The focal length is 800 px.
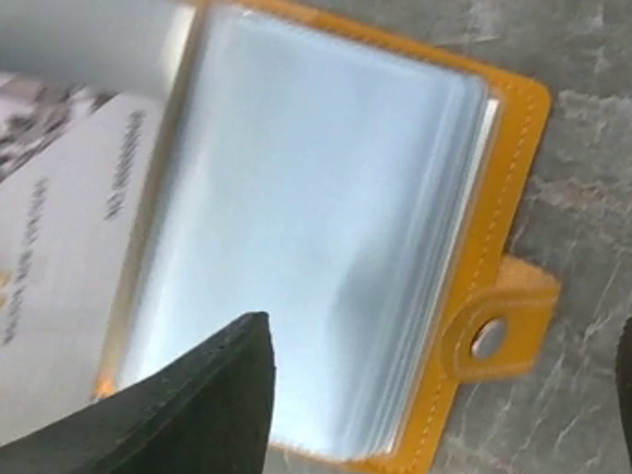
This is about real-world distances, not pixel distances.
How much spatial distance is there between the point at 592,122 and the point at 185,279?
10.2 centimetres

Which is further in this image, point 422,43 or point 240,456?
point 422,43

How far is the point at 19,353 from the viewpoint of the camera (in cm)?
18.6

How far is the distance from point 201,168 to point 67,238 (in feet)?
0.105

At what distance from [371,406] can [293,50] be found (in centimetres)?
8.5

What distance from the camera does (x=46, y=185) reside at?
6.84 inches

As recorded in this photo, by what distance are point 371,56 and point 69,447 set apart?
11.5 cm

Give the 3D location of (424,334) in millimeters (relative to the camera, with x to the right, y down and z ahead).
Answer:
(26, 23, 187)

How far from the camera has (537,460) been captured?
19.5cm

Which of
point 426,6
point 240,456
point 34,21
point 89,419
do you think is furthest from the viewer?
point 426,6

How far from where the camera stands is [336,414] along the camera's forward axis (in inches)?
7.55

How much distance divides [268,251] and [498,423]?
0.234 feet

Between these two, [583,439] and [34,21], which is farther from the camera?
[583,439]

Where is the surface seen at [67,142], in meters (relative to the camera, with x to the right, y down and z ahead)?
(-0.049, -0.019, 0.173)

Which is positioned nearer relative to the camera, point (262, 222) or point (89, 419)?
point (89, 419)

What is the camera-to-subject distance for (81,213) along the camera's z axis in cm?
18.1

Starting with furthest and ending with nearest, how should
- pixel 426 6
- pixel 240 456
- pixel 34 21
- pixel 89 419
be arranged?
pixel 426 6 > pixel 34 21 > pixel 240 456 > pixel 89 419

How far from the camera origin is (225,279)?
0.191 meters

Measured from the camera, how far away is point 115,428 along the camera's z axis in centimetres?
9.6

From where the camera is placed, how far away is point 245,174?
18.7 cm

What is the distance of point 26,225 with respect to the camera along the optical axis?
0.175 m

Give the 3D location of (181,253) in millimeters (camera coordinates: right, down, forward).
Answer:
(-30, 4, 191)
